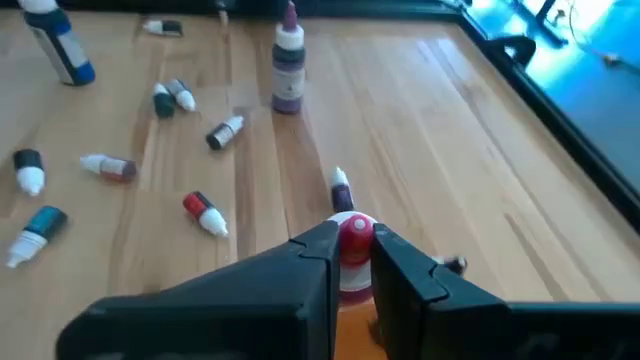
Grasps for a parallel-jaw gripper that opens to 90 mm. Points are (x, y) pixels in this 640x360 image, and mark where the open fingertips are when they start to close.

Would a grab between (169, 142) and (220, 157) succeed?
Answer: No

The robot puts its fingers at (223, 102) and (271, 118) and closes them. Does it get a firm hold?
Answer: No

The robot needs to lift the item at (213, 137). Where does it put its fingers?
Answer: [[203, 128], [249, 144]]

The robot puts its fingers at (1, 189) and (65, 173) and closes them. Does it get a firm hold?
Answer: Yes

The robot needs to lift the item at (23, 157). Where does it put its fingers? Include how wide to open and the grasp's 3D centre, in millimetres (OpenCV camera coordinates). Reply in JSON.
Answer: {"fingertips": [[5, 184], [60, 169]], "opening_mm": 41, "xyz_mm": [-263, -3, 288]}

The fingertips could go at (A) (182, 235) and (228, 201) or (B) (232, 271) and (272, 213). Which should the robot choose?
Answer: A

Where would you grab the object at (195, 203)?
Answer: [[188, 233], [226, 205]]

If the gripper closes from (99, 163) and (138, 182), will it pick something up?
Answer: No

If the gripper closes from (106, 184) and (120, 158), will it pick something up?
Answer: Yes

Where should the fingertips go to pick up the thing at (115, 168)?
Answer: [[99, 187], [117, 155]]

